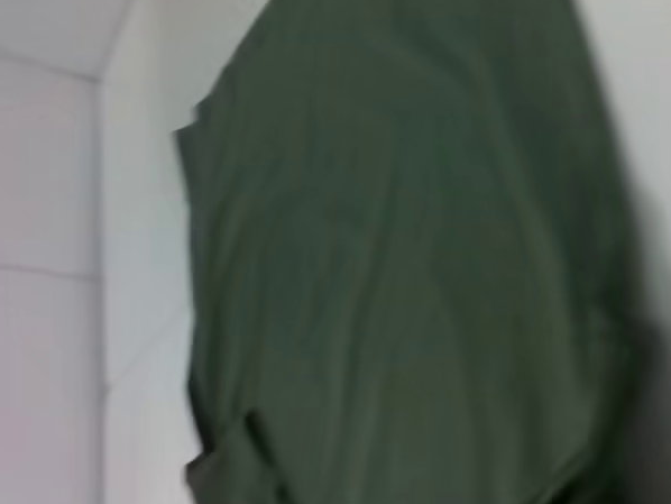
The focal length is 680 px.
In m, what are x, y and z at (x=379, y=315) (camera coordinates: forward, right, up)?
(0.437, 0.029, -0.041)

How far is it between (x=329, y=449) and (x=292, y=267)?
5.89 inches

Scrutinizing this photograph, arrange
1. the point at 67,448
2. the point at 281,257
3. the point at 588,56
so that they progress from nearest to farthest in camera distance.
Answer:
the point at 588,56, the point at 281,257, the point at 67,448

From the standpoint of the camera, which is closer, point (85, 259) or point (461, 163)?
point (461, 163)

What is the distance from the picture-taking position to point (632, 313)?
0.945ft

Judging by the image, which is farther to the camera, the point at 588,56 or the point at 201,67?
the point at 201,67

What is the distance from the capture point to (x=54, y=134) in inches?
46.30

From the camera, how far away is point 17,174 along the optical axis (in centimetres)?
110.7

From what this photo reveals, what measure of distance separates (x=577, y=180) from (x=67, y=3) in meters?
1.01

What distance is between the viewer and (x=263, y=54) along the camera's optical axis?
649mm

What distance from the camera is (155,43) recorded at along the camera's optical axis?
0.98 metres

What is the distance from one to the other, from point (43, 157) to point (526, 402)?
1.03 metres

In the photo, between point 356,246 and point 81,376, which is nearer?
point 356,246

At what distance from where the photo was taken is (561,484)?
298 mm

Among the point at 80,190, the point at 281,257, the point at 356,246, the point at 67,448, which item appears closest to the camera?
the point at 356,246

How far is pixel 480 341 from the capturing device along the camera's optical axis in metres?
0.35

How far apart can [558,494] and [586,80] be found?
191 millimetres

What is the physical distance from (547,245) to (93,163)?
1.02m

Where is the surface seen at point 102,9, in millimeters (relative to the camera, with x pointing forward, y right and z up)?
(1125, -378, 394)

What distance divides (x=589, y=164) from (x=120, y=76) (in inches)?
38.61

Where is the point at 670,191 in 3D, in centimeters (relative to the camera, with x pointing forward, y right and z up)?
(28.2, 13.8, 2.5)

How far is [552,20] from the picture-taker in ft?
1.15

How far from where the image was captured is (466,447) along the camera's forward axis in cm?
35.3
